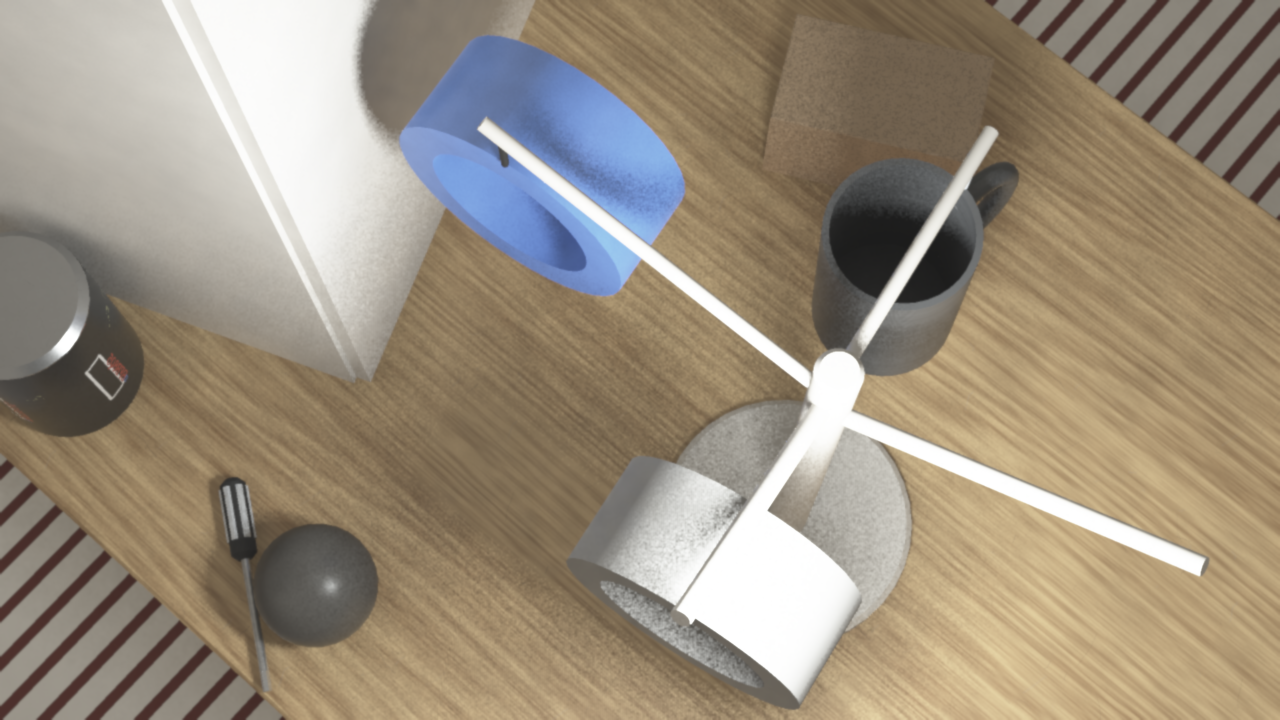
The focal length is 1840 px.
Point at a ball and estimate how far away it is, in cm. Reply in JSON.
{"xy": [315, 585], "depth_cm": 87.1}
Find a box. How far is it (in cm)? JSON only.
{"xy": [871, 102], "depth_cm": 94.0}
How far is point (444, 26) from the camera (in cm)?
86.8
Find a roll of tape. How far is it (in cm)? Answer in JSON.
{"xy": [750, 604], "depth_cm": 67.7}
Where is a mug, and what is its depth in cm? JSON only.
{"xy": [878, 244], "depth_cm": 86.8}
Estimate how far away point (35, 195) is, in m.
0.843
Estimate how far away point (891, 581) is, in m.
0.918
